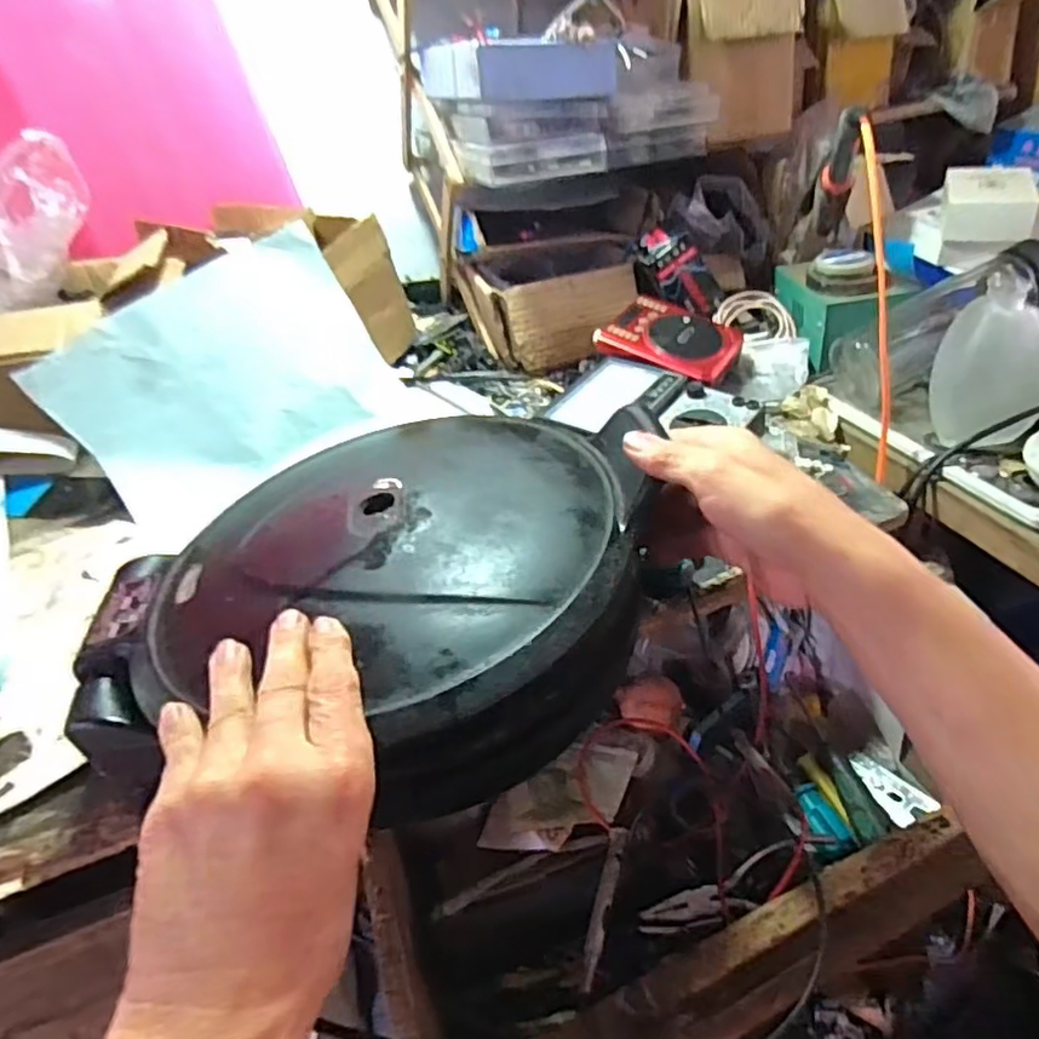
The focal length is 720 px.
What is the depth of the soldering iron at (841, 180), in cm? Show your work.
Edges: (852, 108), (822, 237)
Physical size parallel to the image plane ~ 11.7 cm
Size in pixels = sqrt((852 - 822)**2 + (237 - 108)**2) = 132 px
Depth = focal length * physical size / size in pixels = 720 * 11.7 / 132 = 63.8 cm
